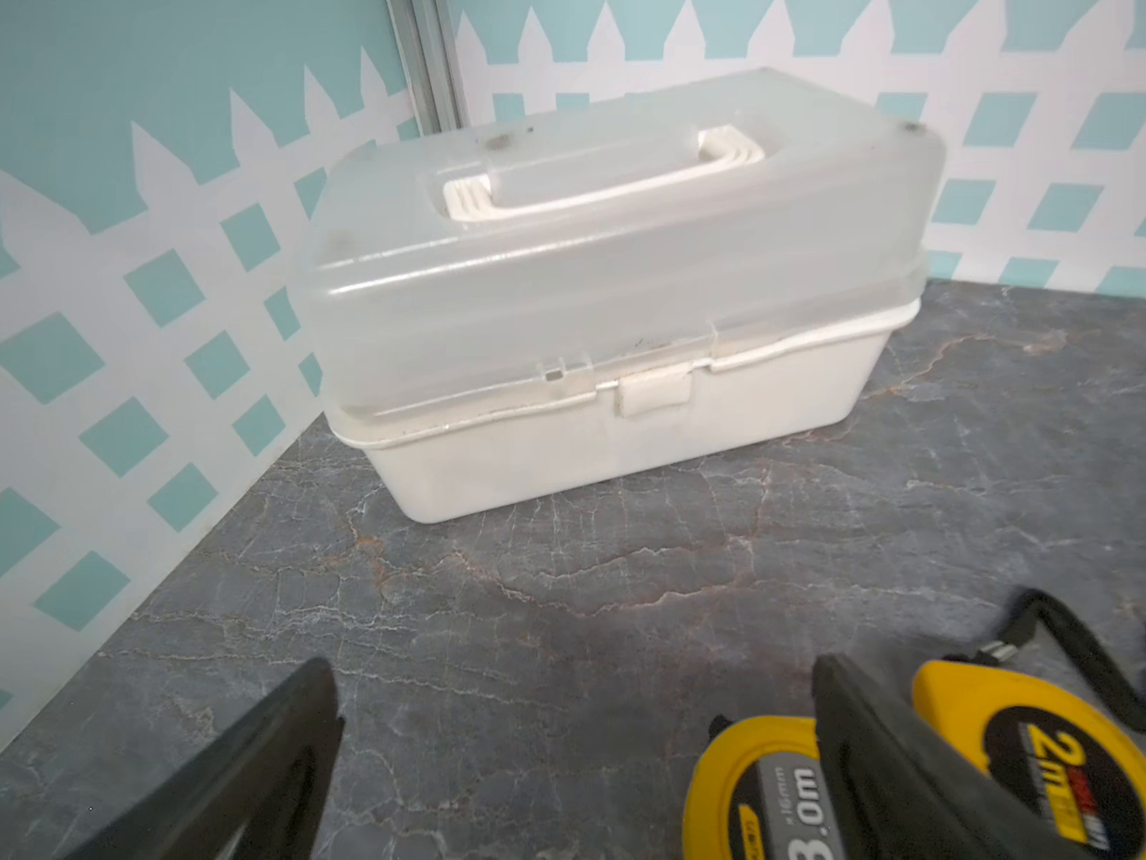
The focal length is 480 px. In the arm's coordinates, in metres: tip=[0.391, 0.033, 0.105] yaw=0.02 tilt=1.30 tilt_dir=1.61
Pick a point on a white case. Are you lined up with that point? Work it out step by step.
White case: pixel (601, 297)
Spot straight below the gripper: (592, 805)
Gap right in the image ≈ 0.014 m
Gap up in the image ≈ 0.123 m
Image right, in the arm's axes = (cos(yaw), sin(yaw)) = (cos(0.02), sin(0.02)) = (1.000, 0.020)
Image up, in the arm's axes = (-sin(yaw), cos(yaw)) = (-0.020, 1.000)
Move = gap right · image right + gap up · image up = 0.014 · (1.000, 0.020) + 0.123 · (-0.020, 1.000) = (0.012, 0.123) m
Goal = tip + move = (0.391, 0.033) + (0.012, 0.123) = (0.403, 0.156) m
Length of the move = √(0.012² + 0.123²) = 0.124 m
Lined up (within 0.02 m)? 0.124 ≥ 0.02, so no
